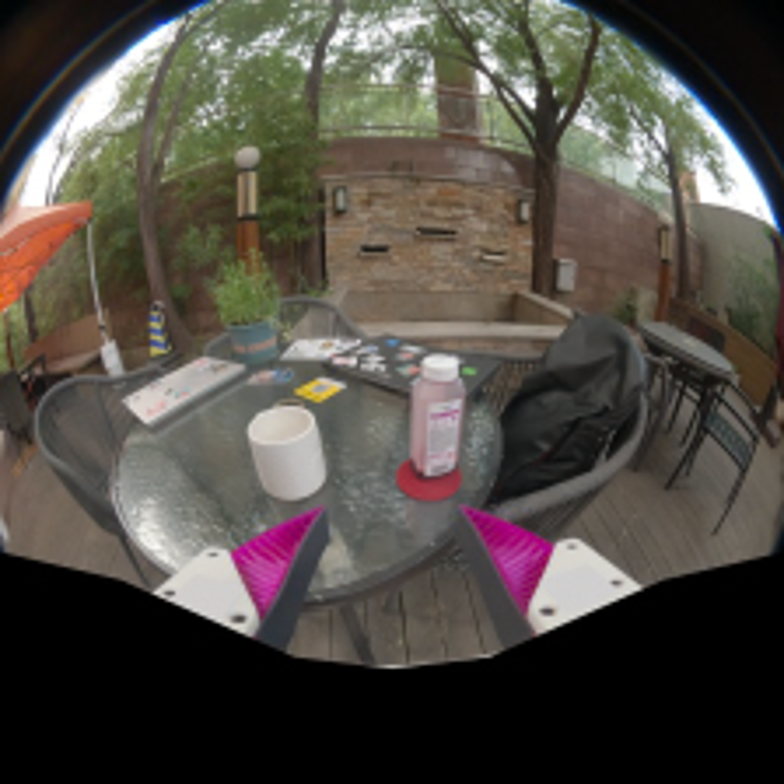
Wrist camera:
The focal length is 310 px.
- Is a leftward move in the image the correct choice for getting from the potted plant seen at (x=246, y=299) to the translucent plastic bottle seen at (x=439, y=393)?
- No
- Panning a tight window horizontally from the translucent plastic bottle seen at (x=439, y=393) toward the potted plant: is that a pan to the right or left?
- Left
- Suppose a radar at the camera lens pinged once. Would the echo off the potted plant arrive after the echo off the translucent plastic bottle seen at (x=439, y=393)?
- Yes
